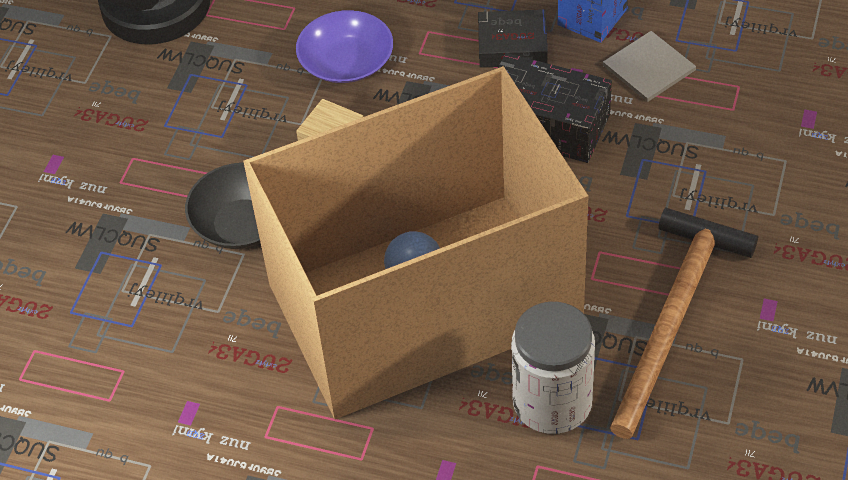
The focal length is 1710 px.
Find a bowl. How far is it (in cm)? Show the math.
Position in the image: (344, 46)
Opposite edges: (296, 46), (392, 46)
Size in the image = 392 - 296 = 96 px
Actual size ~ 12.1 cm
Depth = focal length * actual size / size in the image = 1710 * 12.1 / 96 = 215.5 cm
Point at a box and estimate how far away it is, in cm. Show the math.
Position in the image: (512, 36)
Opposite edges: (479, 39), (546, 37)
Size in the image = sqrt((546 - 479)**2 + (39 - 37)**2) = 67 px
Actual size ~ 8.4 cm
Depth = focal length * actual size / size in the image = 1710 * 8.4 / 67 = 214.4 cm
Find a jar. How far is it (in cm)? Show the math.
Position in the image: (553, 367)
Opposite edges: (512, 367), (593, 367)
Size in the image = 593 - 512 = 81 px
Actual size ~ 8.3 cm
Depth = focal length * actual size / size in the image = 1710 * 8.3 / 81 = 175.2 cm
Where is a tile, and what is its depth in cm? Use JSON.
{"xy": [649, 66], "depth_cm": 212.5}
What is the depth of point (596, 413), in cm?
183.3
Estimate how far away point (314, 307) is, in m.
1.68
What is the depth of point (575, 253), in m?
1.80
